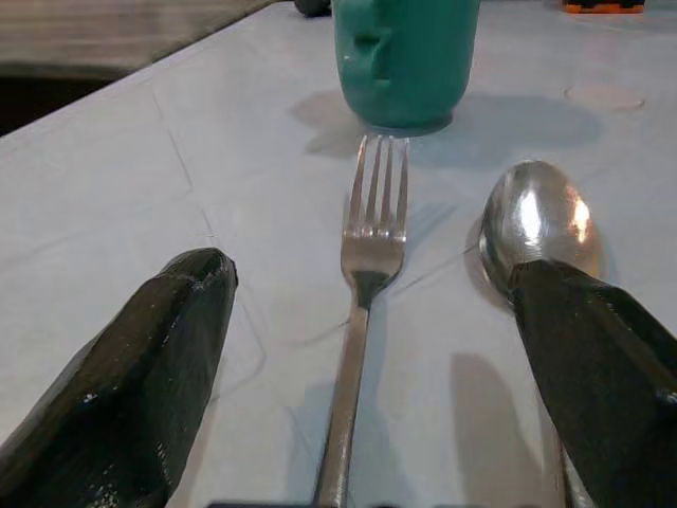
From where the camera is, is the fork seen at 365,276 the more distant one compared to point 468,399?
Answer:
yes
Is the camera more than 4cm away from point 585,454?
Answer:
yes
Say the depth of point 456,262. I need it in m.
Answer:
approx. 0.158m
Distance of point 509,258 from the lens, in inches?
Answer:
approx. 5.7in
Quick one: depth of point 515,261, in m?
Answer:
approx. 0.143m
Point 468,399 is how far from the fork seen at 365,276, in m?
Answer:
approx. 0.053m
